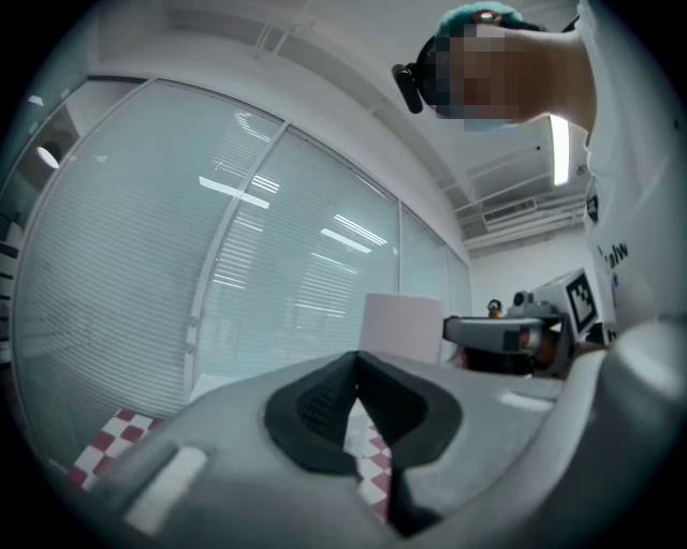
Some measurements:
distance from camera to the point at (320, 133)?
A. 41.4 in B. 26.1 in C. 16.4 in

A

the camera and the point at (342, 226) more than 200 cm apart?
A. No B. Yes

A

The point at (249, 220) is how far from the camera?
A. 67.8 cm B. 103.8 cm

A

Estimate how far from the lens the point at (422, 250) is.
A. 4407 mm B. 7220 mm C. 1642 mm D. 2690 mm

C

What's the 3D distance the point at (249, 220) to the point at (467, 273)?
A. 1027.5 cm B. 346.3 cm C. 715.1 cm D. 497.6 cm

B

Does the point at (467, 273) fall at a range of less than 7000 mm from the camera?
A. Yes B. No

A

